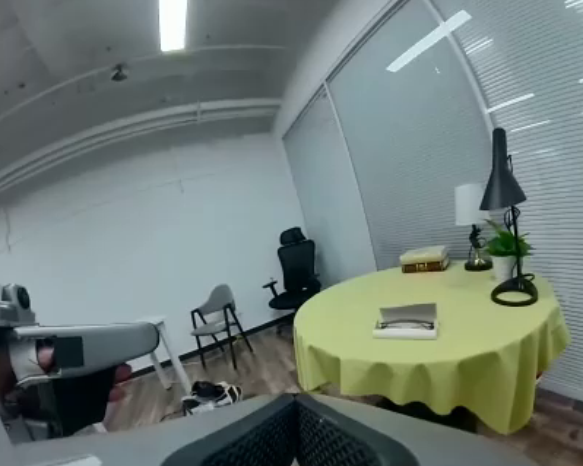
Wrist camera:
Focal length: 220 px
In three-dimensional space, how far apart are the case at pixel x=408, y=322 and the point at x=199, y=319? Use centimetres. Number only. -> 242.0
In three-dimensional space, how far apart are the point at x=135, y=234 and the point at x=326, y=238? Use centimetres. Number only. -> 224.5
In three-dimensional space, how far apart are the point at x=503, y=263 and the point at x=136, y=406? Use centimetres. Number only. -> 279.0
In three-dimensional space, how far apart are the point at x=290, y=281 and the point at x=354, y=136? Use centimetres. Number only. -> 171.4
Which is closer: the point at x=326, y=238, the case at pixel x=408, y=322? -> case at pixel x=408, y=322
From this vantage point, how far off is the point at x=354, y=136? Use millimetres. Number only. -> 1768
